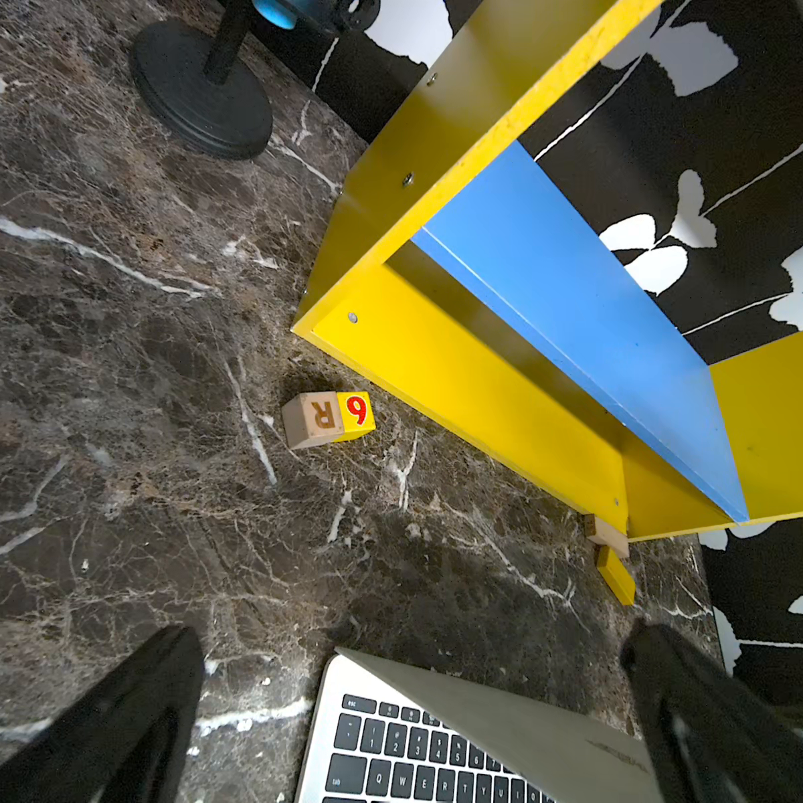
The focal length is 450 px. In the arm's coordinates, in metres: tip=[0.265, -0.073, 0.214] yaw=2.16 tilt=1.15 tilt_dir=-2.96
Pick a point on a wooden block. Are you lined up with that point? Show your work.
Wooden block: pixel (311, 413)
Where the gripper would land if lowered straight down: (149, 657)
Error right in the image ≈ 0.055 m
Error up in the image ≈ 0.134 m
Image right, in the arm's axes = (cos(yaw), sin(yaw)) = (cos(2.16), sin(2.16)) = (-0.556, 0.831)
Image up, in the arm's axes = (-sin(yaw), cos(yaw)) = (-0.831, -0.556)
Move = error right × image right + error up × image up = 0.055 × (-0.556, 0.831) + 0.134 × (-0.831, -0.556) = (-0.142, -0.029) m
New position = tip + move = (0.265, -0.073) + (-0.142, -0.029) = (0.123, -0.102) m
Length of the move = √((-0.142)² + (-0.029)²) = 0.145 m
Lined up (within 0.02 m)? 0.145 ≥ 0.02, so no
